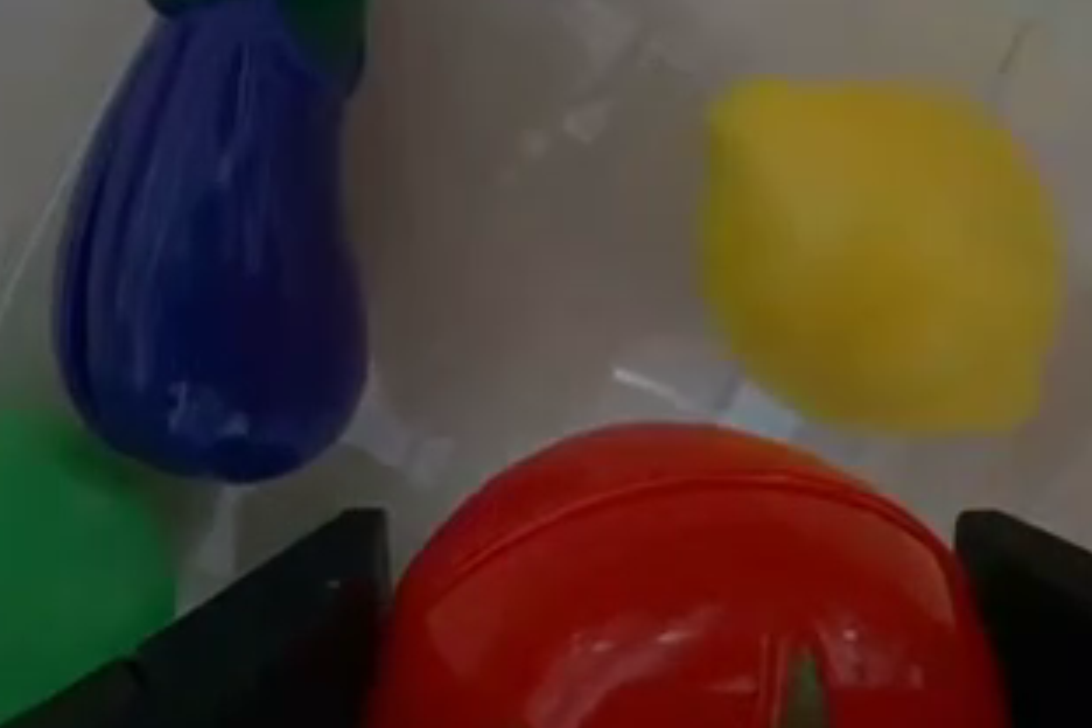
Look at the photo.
Q1. If a printed copy of the photo were rotated by 180 degrees once, where would the yellow lemon seen at (880, 215) be, left or right?
A1. left

Q2. Bucketing x into two bins where bin 0 is the left half, which does the yellow lemon seen at (880, 215) fall in, column 0 or column 1?
A2. column 1

